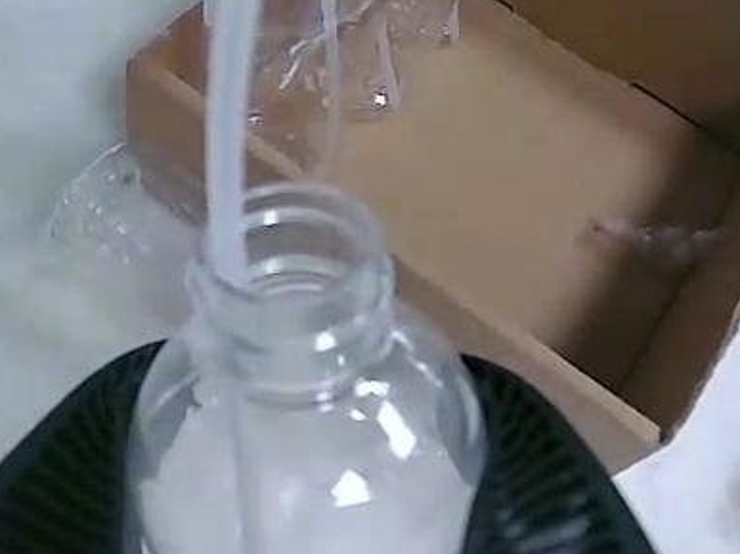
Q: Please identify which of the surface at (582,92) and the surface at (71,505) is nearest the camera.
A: The surface at (71,505).
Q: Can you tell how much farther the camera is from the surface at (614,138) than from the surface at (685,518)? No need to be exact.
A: About 55 millimetres.
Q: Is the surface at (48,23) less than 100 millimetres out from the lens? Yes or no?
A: No.
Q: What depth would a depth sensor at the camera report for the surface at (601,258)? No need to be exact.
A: About 274 millimetres.
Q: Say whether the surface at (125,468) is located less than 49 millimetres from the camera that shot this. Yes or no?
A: No.
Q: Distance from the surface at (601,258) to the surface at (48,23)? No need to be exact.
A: About 193 millimetres.
